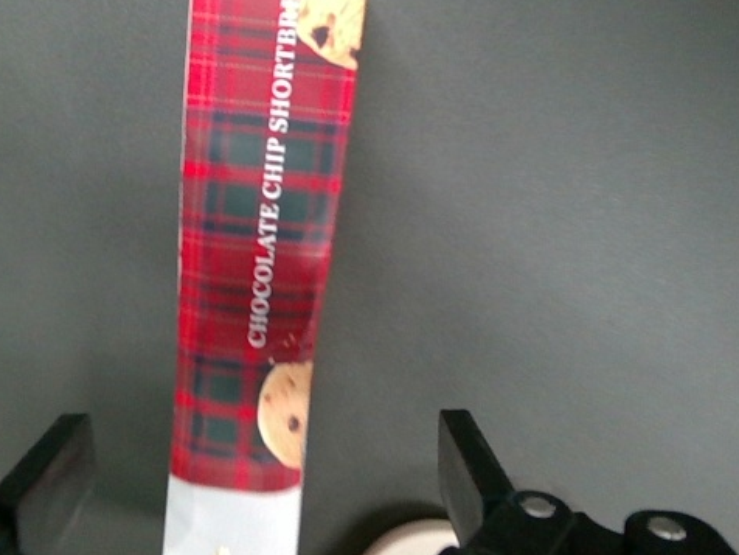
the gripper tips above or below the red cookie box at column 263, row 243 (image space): below
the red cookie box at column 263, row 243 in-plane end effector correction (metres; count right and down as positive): +0.00, -0.05
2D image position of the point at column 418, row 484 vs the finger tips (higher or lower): lower
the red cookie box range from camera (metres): 0.15
